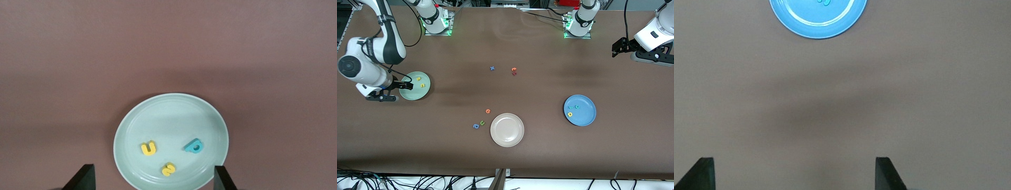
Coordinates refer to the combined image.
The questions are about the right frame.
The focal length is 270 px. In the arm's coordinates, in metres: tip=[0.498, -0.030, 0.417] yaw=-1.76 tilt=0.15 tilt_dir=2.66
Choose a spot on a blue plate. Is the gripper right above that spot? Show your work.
Blue plate: at (804, 11)
Spot straight below the gripper: (816, 43)
Gap right in the image ~ -0.024 m
Gap up in the image ~ 0.068 m
Image right, in the arm's axes = (cos(yaw), sin(yaw)) = (cos(-1.76), sin(-1.76)) = (-0.188, -0.982)
Image up, in the arm's axes = (-sin(yaw), cos(yaw)) = (0.982, -0.188)
Move = gap right * image right + gap up * image up = -0.024 * (-0.188, -0.982) + 0.068 * (0.982, -0.188) = (0.071, 0.011) m
Target = tip + move = (0.498, -0.030) + (0.071, 0.011) = (0.569, -0.019) m
Distance to move = sqrt(0.071**2 + 0.011**2) = 0.072 m
Lined up (within 0.02 m)? 0.072 >= 0.02, so no
